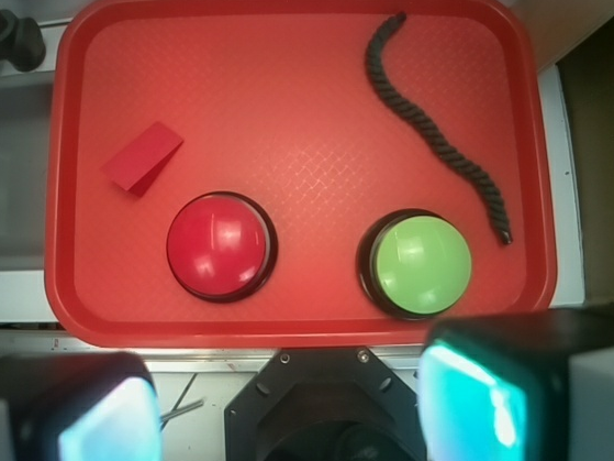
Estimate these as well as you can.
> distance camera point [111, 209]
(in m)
0.296 meters.
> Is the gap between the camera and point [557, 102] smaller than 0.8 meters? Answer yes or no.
Yes.
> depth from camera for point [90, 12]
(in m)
0.307 meters.
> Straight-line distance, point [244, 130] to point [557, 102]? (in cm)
29.2 centimeters.
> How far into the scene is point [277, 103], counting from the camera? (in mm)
315 millimeters.
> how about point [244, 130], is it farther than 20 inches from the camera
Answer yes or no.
No.
